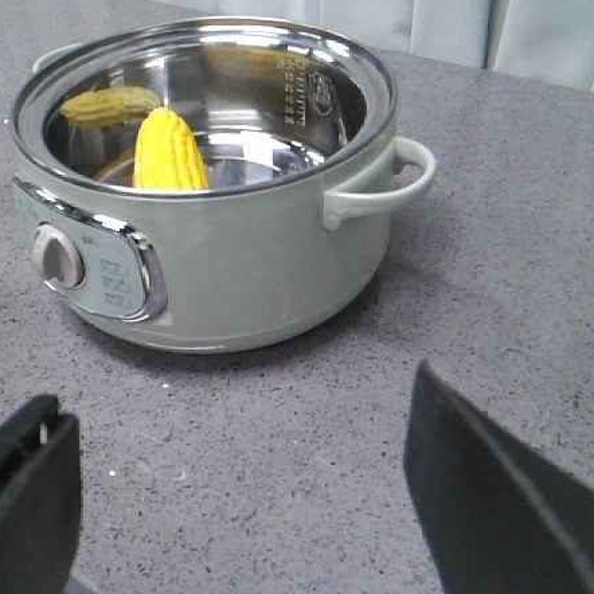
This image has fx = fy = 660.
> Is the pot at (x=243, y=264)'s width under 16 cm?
No.
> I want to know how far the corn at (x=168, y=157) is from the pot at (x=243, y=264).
11.6 cm.
